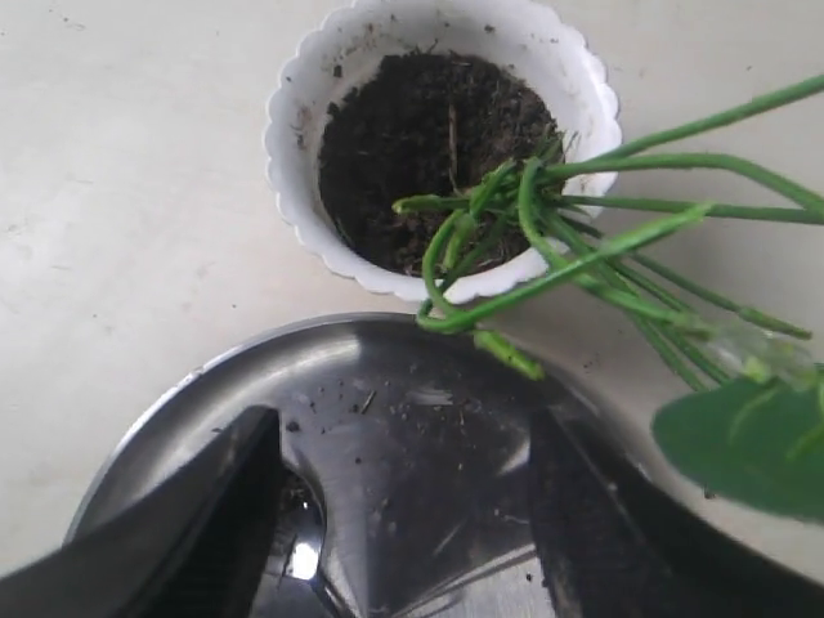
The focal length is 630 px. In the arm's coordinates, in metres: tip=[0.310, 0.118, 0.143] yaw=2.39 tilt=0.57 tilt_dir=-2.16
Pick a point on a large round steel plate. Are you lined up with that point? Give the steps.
Large round steel plate: at (425, 374)
Going straight down, the gripper lands at: (436, 431)
Offset right in the image ~ -0.005 m
Offset up in the image ~ 0.023 m
Image right, in the arm's axes = (cos(yaw), sin(yaw)) = (cos(2.39), sin(2.39)) = (-0.731, 0.683)
Image up, in the arm's axes = (-sin(yaw), cos(yaw)) = (-0.683, -0.731)
Move = offset right * image right + offset up * image up = -0.005 * (-0.731, 0.683) + 0.023 * (-0.683, -0.731) = (-0.012, -0.020) m
Goal = tip + move = (0.310, 0.118) + (-0.012, -0.020) = (0.298, 0.098) m
Length of the move = sqrt((-0.012)**2 + (-0.020)**2) = 0.023 m
Lined up (within 0.02 m)? 0.023 >= 0.02, so no
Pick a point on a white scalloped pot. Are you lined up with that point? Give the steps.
White scalloped pot: at (294, 143)
Going straight down, the gripper lands at: (436, 431)
Offset right in the image ~ -0.047 m
Offset up in the image ~ 0.097 m
Image right, in the arm's axes = (cos(yaw), sin(yaw)) = (cos(2.39), sin(2.39)) = (-0.731, 0.683)
Image up, in the arm's axes = (-sin(yaw), cos(yaw)) = (-0.683, -0.731)
Move = offset right * image right + offset up * image up = -0.047 * (-0.731, 0.683) + 0.097 * (-0.683, -0.731) = (-0.032, -0.103) m
Goal = tip + move = (0.310, 0.118) + (-0.032, -0.103) = (0.278, 0.015) m
Length of the move = sqrt((-0.032)**2 + (-0.103)**2) = 0.108 m
Lined up (within 0.02 m)? 0.108 >= 0.02, so no
